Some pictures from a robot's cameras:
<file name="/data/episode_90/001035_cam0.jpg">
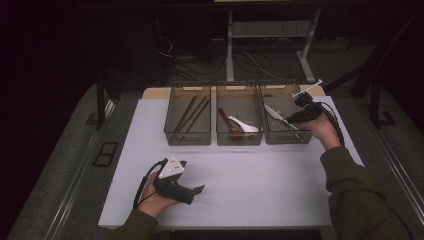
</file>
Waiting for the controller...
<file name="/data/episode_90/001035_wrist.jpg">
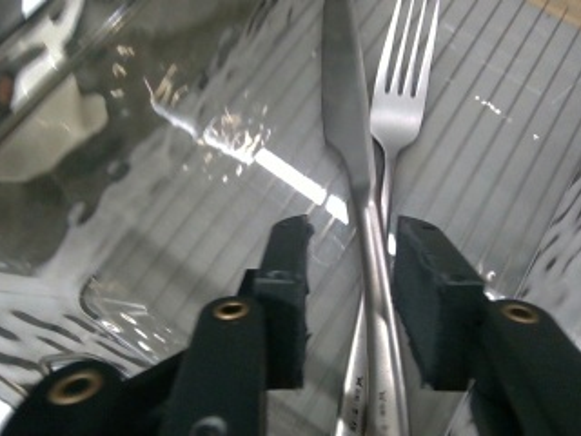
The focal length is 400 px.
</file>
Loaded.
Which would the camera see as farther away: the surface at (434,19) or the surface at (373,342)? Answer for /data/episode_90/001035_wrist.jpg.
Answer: The surface at (434,19)
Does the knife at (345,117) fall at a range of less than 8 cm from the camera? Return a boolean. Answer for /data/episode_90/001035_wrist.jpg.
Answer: False
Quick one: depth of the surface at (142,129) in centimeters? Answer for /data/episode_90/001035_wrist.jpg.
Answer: About 16.5 cm
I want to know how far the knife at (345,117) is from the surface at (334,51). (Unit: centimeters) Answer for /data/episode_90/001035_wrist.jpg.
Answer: About 3.5 cm
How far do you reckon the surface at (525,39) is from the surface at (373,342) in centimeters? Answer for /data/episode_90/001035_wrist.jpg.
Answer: About 16.4 cm
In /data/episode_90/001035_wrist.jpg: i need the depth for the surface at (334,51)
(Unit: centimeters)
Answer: About 18.6 cm
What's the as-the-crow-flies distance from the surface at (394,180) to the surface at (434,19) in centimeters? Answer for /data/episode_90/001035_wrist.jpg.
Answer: About 8.8 cm
